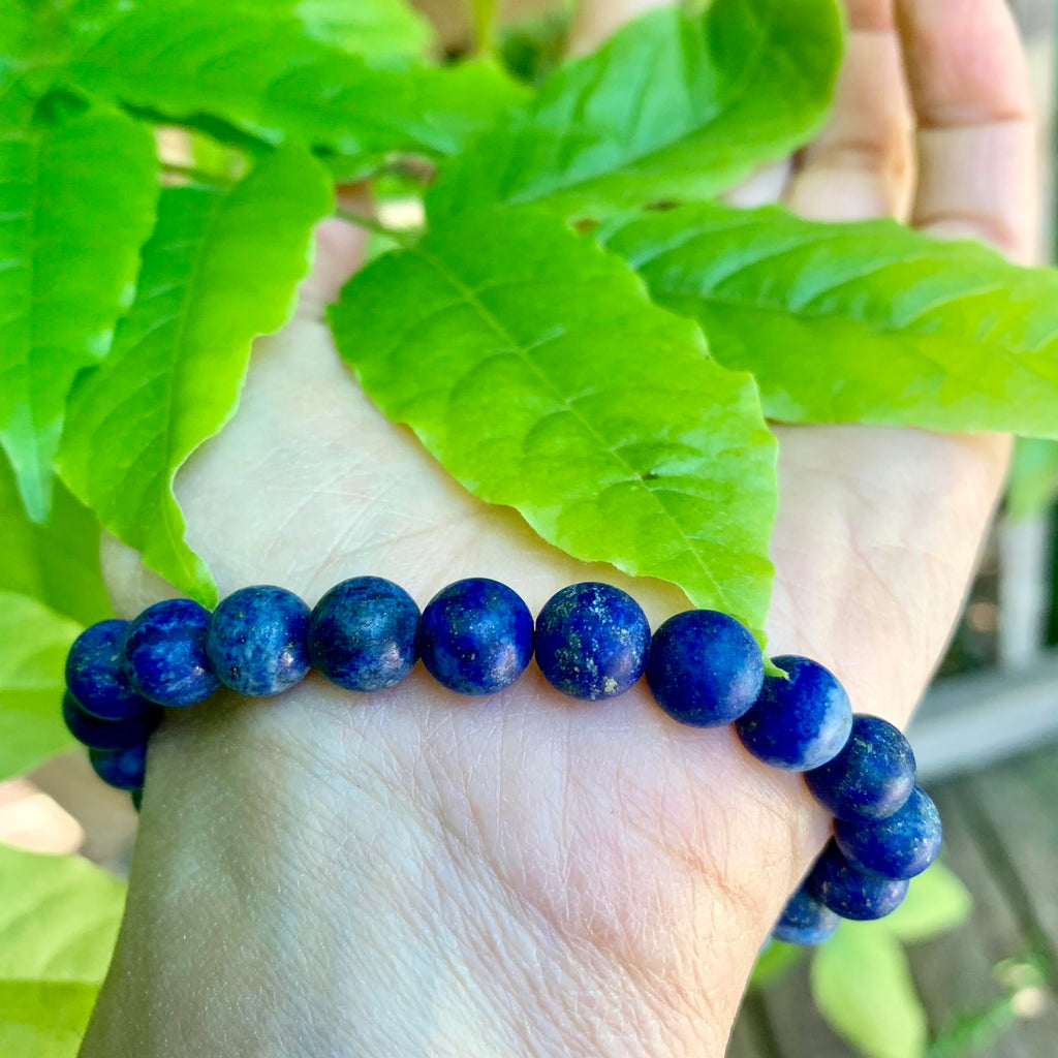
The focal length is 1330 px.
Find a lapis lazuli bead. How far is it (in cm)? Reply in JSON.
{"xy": [798, 716], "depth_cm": 11.7}
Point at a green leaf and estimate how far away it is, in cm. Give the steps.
Pixel: (190, 350)
Edge pixels: (112, 531), (279, 150)
Size in the image = √((279 - 112)² + (531 - 150)²) = 416 px
Physical size ≈ 3.8 cm
Distance from the camera = focal length × physical size / size in the image = 1330 × 3.8 / 416 = 12.1 cm
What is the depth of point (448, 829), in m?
0.124
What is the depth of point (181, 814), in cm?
13.2
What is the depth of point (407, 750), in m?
0.125
